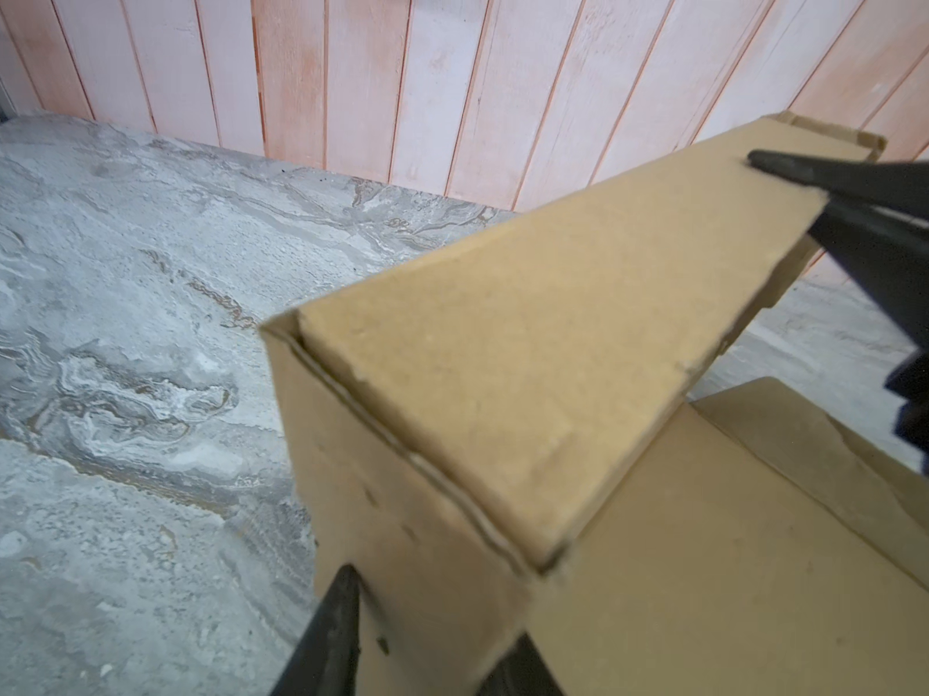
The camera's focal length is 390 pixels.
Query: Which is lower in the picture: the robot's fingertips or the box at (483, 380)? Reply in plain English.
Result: The robot's fingertips are lower in the picture.
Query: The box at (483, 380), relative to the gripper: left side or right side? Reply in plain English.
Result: Relative to the gripper, the box at (483, 380) is on the right.
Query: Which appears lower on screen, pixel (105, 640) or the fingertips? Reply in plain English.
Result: Pixel (105, 640) is lower in the picture.
